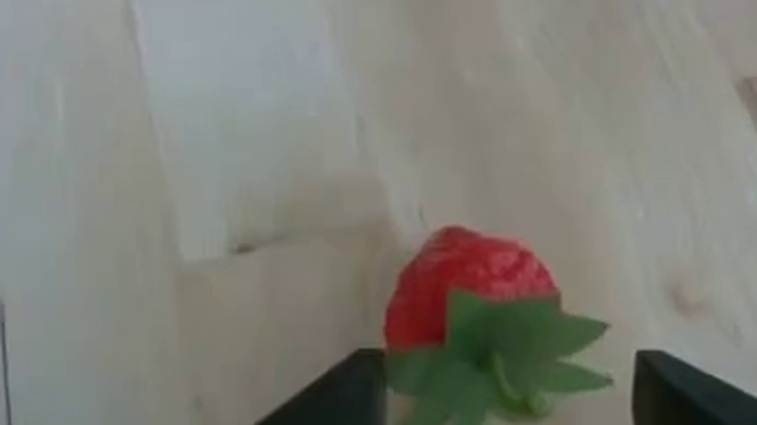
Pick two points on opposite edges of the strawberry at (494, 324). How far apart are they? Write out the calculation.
Actual span ≈ 3.3 cm
Edge pixels: (487, 234), (503, 417)
Apparent span = √((503 − 487)² + (417 − 234)²) = 184 px
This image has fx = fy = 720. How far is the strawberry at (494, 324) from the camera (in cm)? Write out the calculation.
Depth = focal length × actual span ÷ apparent span = 720 × 3.3 ÷ 184 = 12.9 cm
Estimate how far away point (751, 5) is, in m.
0.177
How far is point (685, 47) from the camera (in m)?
0.172
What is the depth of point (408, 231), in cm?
15.0
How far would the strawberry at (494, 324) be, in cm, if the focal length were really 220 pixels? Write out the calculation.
Depth = focal length × actual span ÷ apparent span = 220 × 3.3 ÷ 184 = 3.9 cm
